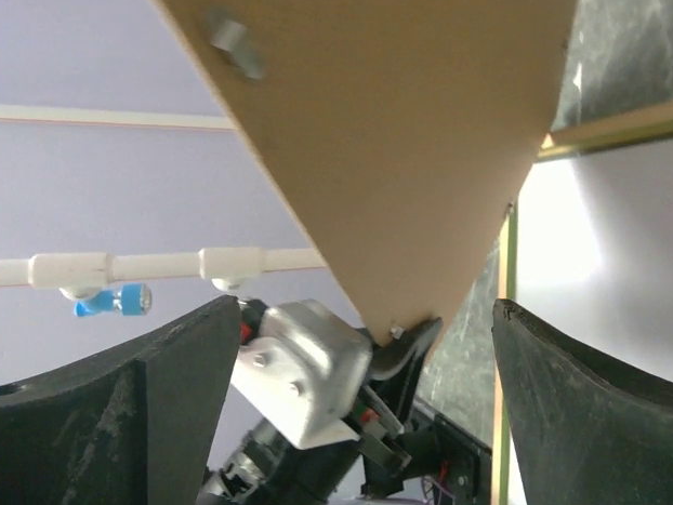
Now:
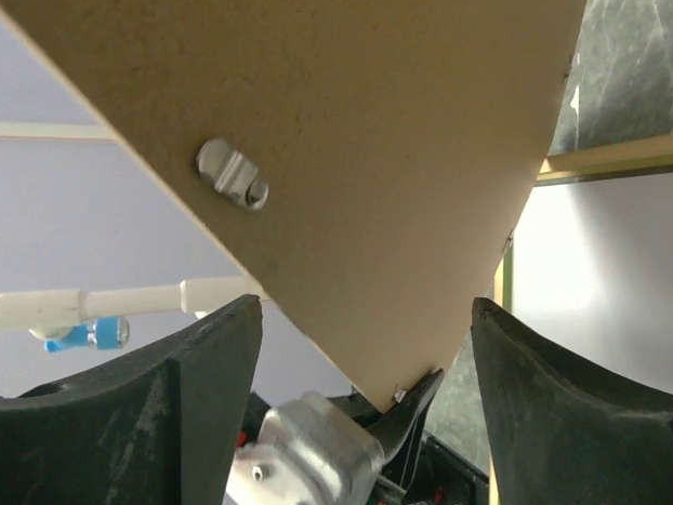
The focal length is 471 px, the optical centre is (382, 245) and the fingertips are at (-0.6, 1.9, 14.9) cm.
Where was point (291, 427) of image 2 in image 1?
[288, 320]
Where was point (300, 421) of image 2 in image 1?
[296, 315]
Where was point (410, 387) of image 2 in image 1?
[408, 328]
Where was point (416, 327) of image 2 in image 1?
[412, 269]
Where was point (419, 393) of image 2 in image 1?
[416, 333]
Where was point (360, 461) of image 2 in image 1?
[348, 348]
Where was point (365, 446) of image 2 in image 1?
[353, 339]
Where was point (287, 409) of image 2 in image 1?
[286, 306]
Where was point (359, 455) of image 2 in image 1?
[347, 344]
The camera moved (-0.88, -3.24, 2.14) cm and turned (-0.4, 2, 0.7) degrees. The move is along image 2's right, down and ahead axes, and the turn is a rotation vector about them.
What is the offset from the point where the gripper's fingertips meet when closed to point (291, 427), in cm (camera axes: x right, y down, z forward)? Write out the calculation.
Match in image 1: (288, 320)
Lens distortion: small
Corrected for the turn = (288, 320) rotated by (0.4, -2, -0.7) degrees = (272, 318)
Shift in y = 318 - 427 = -109 px
Pixels from centre = 318 - 245 = 73 px
Depth = (focal length * move down - pixels from centre * move ahead) / shift = (471 * (-3.24) - 73 * 2.14) / (-109) = (-1526.04 - 156.22) / (-109) = -1682.26 / (-109) = 15.4 cm
Right of the camera = (x - centre x) * depth / focal length = (291 - 382) * 15.4 / 471 = -3.0 cm
Down from the camera = (y - centre y) * depth / focal length = (427 - 245) * 15.4 / 471 = 6.0 cm
From the fingertips = (right, down, depth) - fingertips = (-3.0, 6.0, 15.4) - (-0.6, 1.9, 14.9) = (-2.4, 4.1, 0.5) cm
Would the fingertips close on that exact spot? no
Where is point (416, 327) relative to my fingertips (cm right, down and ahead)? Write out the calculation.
Match in image 1: (412, 269)
Lens distortion: small
Corrected for the turn = (412, 269) rotated by (0.4, -2, -0.7) degrees = (396, 265)
Shift in y = 265 - 327 = -62 px
Pixels from centre = 265 - 245 = 20 px
Depth = (focal length * move down - pixels from centre * move ahead) / shift = (471 * (-3.24) - 20 * 2.14) / (-62) = (-1526.04 - 42.8) / (-62) = -1568.84 / (-62) = 25.3 cm
Right of the camera = (x - centre x) * depth / focal length = (416 - 382) * 25.3 / 471 = 1.8 cm
Down from the camera = (y - centre y) * depth / focal length = (327 - 245) * 25.3 / 471 = 4.4 cm
From the fingertips = (right, down, depth) - fingertips = (1.8, 4.4, 25.3) - (-0.6, 1.9, 14.9) = (2.4, 2.5, 10.4) cm
Would the fingertips close on that exact spot? no
